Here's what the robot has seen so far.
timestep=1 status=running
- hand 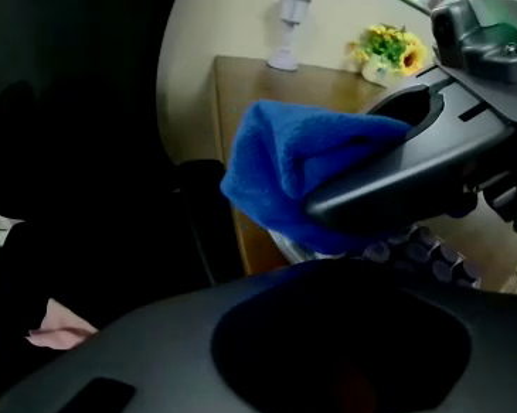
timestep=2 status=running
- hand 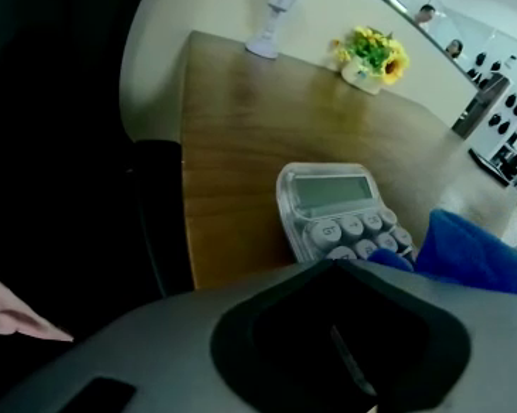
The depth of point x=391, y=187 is 225 millimeters.
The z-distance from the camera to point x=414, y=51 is 491 millimeters.
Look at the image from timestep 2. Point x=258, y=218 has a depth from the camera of 159 millimeters.
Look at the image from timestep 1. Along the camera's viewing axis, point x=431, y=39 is 426 millimeters out.
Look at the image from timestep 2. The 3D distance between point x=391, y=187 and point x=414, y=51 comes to 703 millimeters.
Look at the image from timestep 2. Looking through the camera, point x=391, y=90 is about 618 millimeters away.
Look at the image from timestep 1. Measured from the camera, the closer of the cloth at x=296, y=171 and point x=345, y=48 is the cloth at x=296, y=171.
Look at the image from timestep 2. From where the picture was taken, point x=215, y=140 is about 197 millimeters away.
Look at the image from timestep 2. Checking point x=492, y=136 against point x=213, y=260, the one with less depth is point x=213, y=260.
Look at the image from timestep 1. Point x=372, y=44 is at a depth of 406 millimeters.
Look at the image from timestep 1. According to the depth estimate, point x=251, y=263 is 144 millimeters from the camera.
